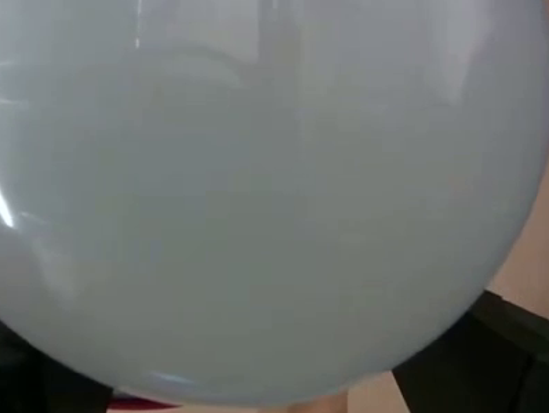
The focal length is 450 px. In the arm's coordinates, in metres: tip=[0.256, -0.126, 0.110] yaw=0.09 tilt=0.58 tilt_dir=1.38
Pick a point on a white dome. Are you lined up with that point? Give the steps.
White dome: pixel (220, 118)
Where the gripper would land: (250, 261)
Offset right in the picture ≈ -0.019 m
Offset up in the picture ≈ 0.015 m
Picture right, in the arm's axes = (cos(yaw), sin(yaw)) = (cos(0.09), sin(0.09)) = (0.996, 0.090)
Picture up, in the arm's axes = (-sin(yaw), cos(yaw)) = (-0.090, 0.996)
Move = offset right * picture right + offset up * picture up = -0.019 * (0.996, 0.090) + 0.015 * (-0.090, 0.996) = (-0.020, 0.013) m
New position = tip + move = (0.256, -0.126) + (-0.020, 0.013) = (0.236, -0.113) m
Distance to move = sqrt((-0.020)^2 + 0.013^2) = 0.024 m
Lined up (within 0.02 m)? 0.024 >= 0.02, so no
